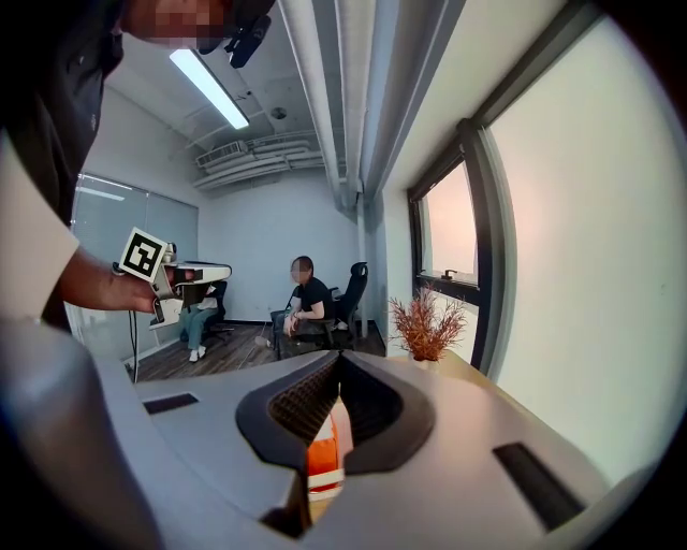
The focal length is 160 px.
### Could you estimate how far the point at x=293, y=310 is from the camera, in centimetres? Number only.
153.4

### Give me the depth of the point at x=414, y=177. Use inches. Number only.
47.3

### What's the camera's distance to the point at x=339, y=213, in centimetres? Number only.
260.3

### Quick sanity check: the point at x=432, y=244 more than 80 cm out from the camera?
yes

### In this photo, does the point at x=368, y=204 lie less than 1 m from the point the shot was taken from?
no

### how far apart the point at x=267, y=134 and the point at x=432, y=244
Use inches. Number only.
116.9

